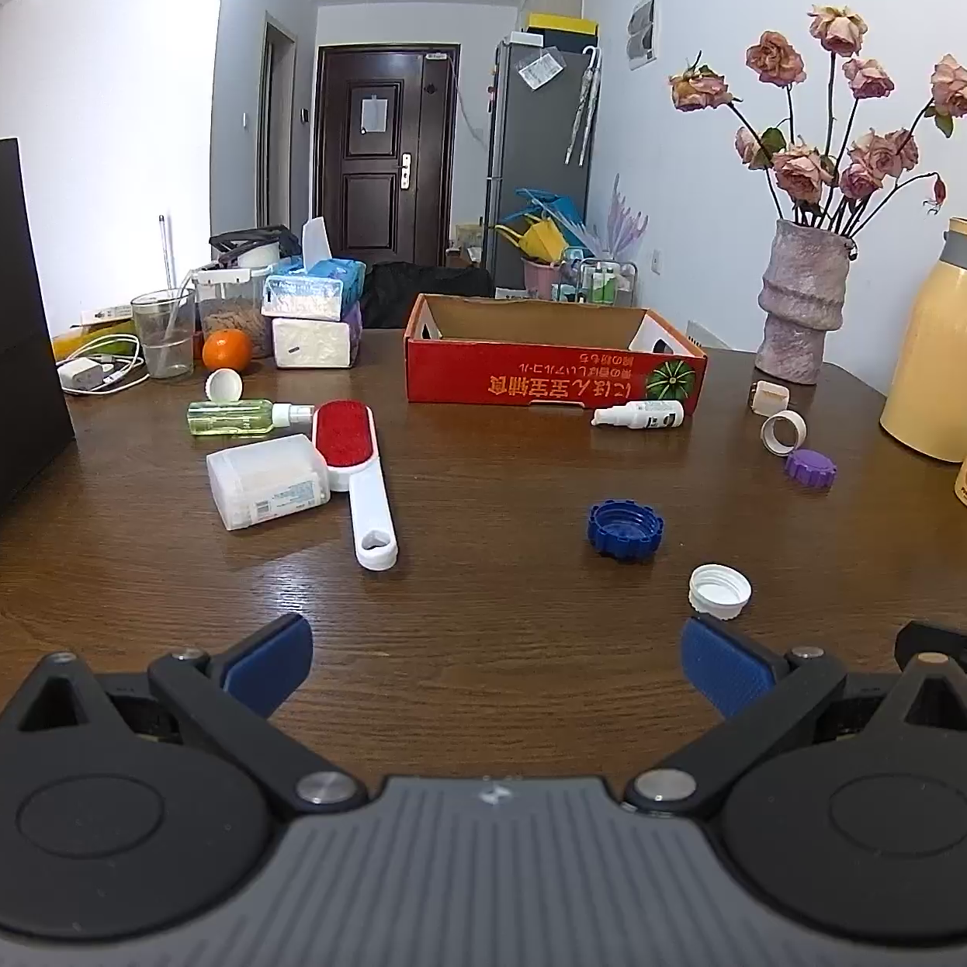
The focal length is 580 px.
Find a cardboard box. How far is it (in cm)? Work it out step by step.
Pixel: (469, 348)
Opposite edges: (405, 347), (705, 360)
Apparent span = sqrt((705 - 405)**2 + (360 - 347)**2) = 300 px
Physical span ~ 32.7 cm
Depth = focal length * physical span / apparent span = 580 * 32.7 / 300 = 63.2 cm
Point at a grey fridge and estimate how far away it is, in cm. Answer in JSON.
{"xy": [533, 124], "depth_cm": 281.3}
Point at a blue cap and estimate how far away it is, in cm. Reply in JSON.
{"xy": [624, 531], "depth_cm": 41.6}
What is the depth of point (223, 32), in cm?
203.6
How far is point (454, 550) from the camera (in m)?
0.398
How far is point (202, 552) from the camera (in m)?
0.370
